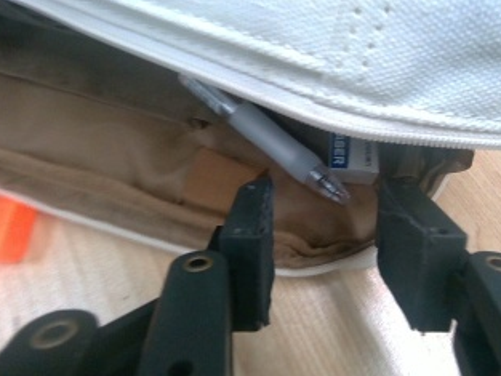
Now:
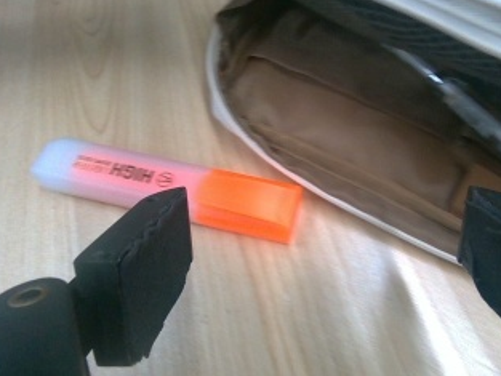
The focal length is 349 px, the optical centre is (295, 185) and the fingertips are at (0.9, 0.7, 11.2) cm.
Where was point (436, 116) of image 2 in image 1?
[171, 100]
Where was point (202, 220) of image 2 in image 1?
out of view
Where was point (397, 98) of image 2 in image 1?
[131, 88]
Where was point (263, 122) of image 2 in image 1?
out of view
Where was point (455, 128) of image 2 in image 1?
[191, 111]
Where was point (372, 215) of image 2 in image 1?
[101, 220]
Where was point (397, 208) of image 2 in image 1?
[128, 208]
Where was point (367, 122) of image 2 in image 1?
[100, 121]
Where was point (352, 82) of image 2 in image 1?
[83, 78]
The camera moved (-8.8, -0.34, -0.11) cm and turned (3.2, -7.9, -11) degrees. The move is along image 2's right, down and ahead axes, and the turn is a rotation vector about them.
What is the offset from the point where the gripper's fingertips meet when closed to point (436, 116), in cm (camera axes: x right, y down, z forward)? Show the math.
In image 1: (171, 100)
Lens distortion: small
Corrected for the turn = (171, 100) rotated by (-3.2, 7.9, 11) degrees = (239, 106)
Parallax in x = 239 - 436 = -197 px
Pixels from centre = 239 - 295 = -56 px
Depth = (focal length * move right - pixels from centre * move ahead) / parallax = (349 * (-8.8) - (-56) * (-0.11)) / (-197) = (-3071.2 - 6.16) / (-197) = -3077.36 / (-197) = 15.6 cm
Right of the camera = (x - centre x) * depth / focal length = (436 - 295) * 15.6 / 349 = 6.3 cm
Down from the camera = (y - centre y) * depth / focal length = (116 - 185) * 15.6 / 349 = -3.1 cm
From the fingertips = (right, down, depth) - fingertips = (6.3, -3.1, 15.6) - (0.9, 0.7, 11.2) = (5.4, -3.8, 4.4) cm
Between the fingers? no
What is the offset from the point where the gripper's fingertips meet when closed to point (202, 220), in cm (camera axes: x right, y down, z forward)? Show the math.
In image 1: out of view, so can't triangulate
Depth: about 14.5 cm
Right of the camera = (x - centre x) * depth / focal length = (202 - 295) * 14.5 / 349 = -3.9 cm
Down from the camera = (y - centre y) * depth / focal length = (220 - 185) * 14.5 / 349 = 1.5 cm
From the fingertips = (right, down, depth) - fingertips = (-3.9, 1.5, 14.5) - (0.9, 0.7, 11.2) = (-4.8, 0.8, 3.3) cm
Between the fingers? no
